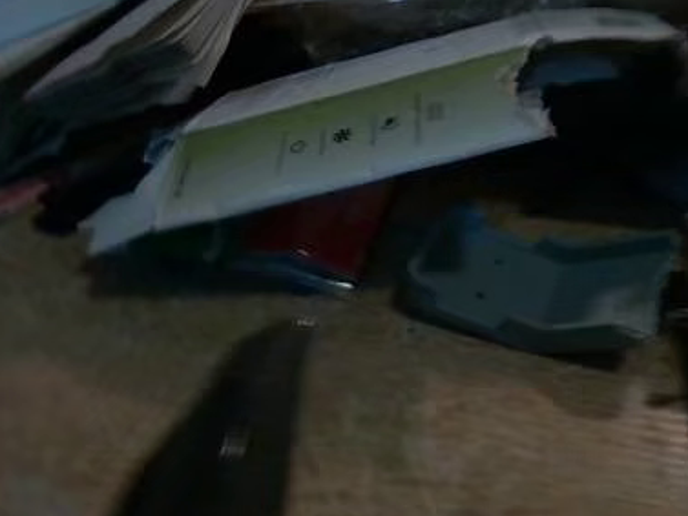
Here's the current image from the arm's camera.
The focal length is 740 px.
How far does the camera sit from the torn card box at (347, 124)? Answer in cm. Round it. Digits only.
19
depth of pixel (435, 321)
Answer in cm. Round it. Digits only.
20
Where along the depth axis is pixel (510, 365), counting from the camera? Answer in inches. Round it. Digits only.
7
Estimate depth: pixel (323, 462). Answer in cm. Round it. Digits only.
17
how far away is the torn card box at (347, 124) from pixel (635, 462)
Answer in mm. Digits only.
107
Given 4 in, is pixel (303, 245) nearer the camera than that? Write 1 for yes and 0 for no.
0
